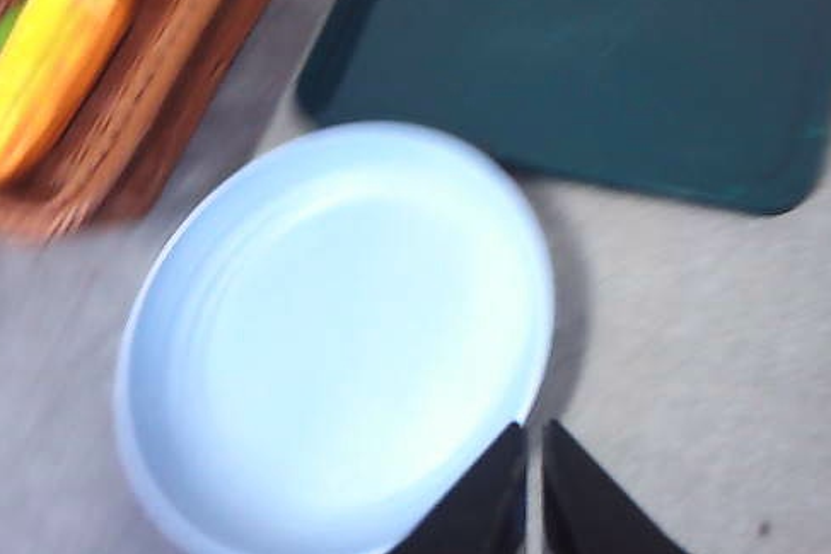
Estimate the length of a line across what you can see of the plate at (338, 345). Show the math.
True span ≈ 19.8 cm
Edges: (148, 515), (506, 178)
Apparent span = √((506 - 148)² + (515 - 178)²) = 492 px
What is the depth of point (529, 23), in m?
0.389
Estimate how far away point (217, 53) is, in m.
0.407
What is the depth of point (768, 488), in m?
0.280
